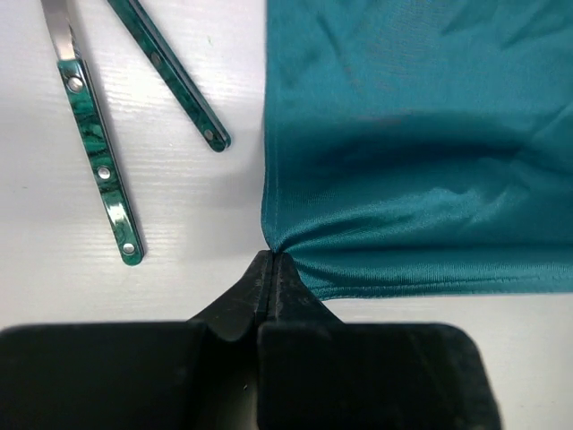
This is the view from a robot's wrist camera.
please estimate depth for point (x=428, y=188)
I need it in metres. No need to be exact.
approximately 0.23 metres
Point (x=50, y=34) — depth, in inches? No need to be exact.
approximately 7 inches
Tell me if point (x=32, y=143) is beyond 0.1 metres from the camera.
yep
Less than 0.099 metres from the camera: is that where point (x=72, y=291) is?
nope
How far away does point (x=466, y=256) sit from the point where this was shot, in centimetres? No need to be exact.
approximately 25 centimetres
